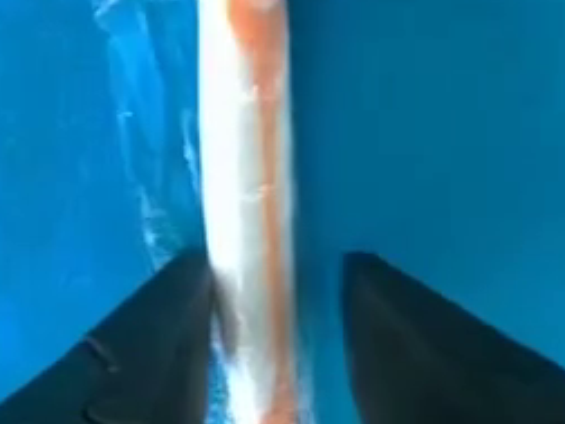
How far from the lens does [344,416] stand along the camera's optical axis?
12.6 cm

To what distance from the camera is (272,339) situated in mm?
103

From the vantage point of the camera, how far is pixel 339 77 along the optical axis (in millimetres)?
98

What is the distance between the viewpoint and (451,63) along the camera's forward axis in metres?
0.099

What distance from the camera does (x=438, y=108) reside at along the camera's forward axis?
10.2cm

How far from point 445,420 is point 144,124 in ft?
0.175

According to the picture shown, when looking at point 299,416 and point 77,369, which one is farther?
point 299,416

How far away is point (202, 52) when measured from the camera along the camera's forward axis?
0.088m

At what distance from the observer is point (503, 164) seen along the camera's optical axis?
107 millimetres

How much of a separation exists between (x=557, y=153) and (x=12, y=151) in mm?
77

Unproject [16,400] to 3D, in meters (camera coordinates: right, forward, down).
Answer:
(-0.023, 0.061, 0.016)

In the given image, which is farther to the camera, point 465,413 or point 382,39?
point 382,39

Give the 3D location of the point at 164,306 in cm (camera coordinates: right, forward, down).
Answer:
(-1.3, 8.2, 1.1)

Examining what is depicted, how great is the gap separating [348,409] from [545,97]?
0.195 feet

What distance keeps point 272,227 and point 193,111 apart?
0.74 inches

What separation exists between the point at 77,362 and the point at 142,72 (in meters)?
0.042

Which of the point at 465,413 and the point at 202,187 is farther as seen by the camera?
the point at 202,187

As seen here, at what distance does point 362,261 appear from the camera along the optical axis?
9.9 centimetres

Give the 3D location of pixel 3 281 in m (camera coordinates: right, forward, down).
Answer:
(-0.043, 0.108, 0.011)

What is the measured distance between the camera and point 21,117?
0.096 metres

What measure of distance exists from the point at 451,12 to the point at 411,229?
0.106 ft
